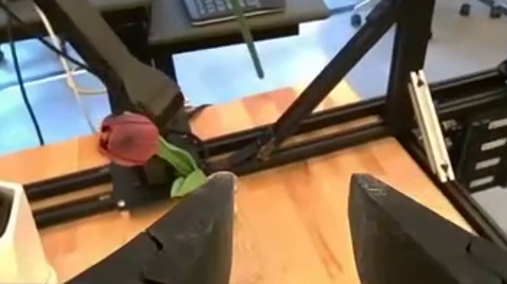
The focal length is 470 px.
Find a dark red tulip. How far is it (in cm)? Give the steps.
Location: (130, 137)
Opposite edges: (100, 139), (158, 139)
Span in the image = 158 - 100 = 58 px
Real span: about 7.4 cm
Depth = focal length * real span / span in the image = 470 * 7.4 / 58 = 60.0 cm
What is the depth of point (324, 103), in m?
0.773
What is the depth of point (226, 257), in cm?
9.5
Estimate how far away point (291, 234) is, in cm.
59.0
